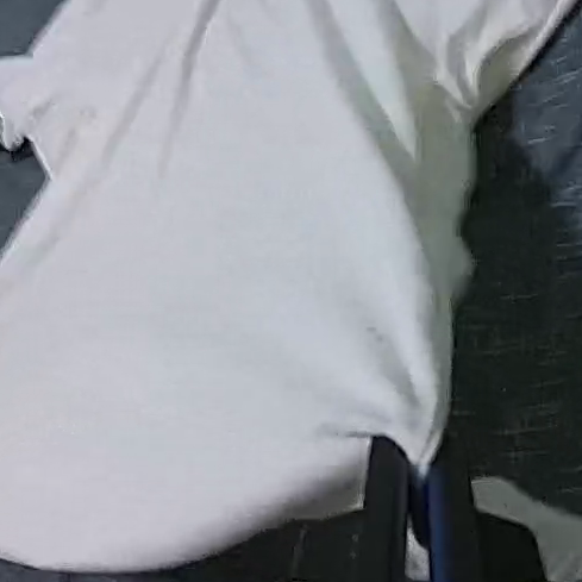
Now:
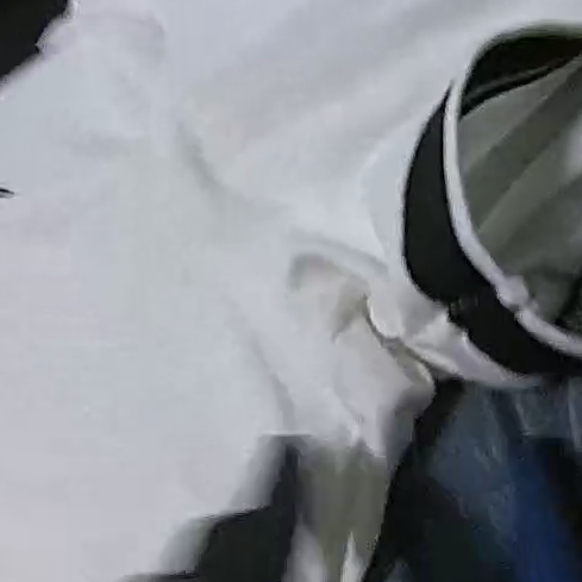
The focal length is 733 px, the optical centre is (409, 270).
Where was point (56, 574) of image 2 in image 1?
out of view
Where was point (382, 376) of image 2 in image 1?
out of view
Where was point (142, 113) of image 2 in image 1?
out of view
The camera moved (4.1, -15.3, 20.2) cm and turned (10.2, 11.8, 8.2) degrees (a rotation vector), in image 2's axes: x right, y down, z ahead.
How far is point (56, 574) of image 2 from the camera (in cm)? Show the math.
Match in image 1: out of view, so can't triangulate
Depth by eye ~ 14.5 cm
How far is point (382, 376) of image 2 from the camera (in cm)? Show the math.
Match in image 1: out of view, so can't triangulate
Depth by eye ~ 13.4 cm
